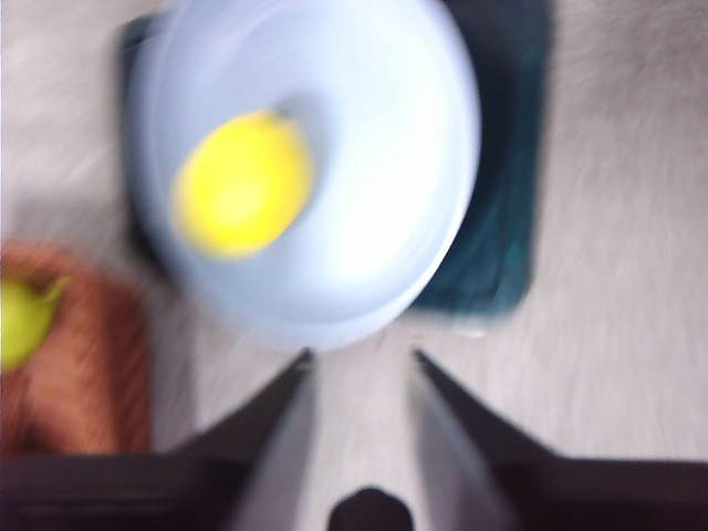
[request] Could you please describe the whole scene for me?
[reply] A blurry view from above shows a gripper's two dark fingers reaching toward a pale, round dish with a yellow object in it. The dish rests over a dark teal, rectangular item on a light greyish surface. At the left edge, a reddish-brown container holds something yellow-green.
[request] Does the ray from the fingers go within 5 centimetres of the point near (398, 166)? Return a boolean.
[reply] true
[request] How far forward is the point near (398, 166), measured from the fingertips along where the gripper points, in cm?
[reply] about 13.7 centimetres
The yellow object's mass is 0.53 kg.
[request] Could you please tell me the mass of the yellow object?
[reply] The yellow object's mass is 0.53 kg.
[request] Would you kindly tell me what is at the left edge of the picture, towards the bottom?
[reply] It is a reddish-brown container with a yellow-green object in it.
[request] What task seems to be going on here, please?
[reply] Possibly moving the yellow object into or out of the dish.
